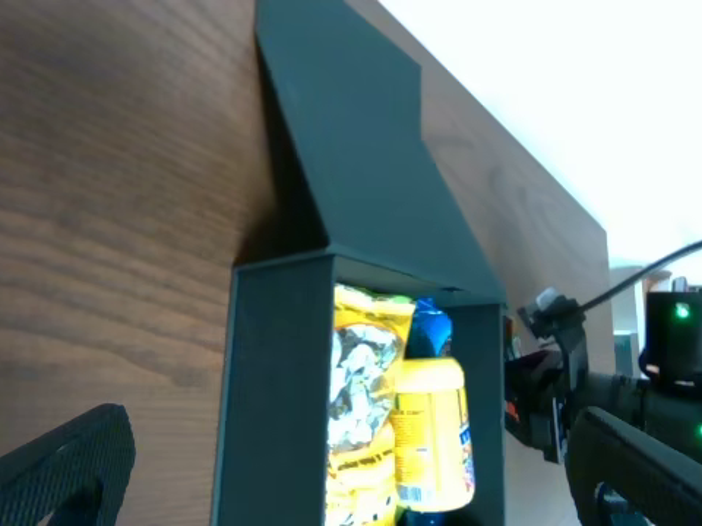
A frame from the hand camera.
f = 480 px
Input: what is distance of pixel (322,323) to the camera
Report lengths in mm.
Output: Approximately 231 millimeters
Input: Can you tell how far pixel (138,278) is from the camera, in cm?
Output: Approximately 24.0 centimeters
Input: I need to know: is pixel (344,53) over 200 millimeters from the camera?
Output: Yes
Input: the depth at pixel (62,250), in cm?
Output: Approximately 21.4 centimeters
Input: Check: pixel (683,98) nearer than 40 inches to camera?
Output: Yes
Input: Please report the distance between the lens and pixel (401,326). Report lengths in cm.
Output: Approximately 31.7 centimeters
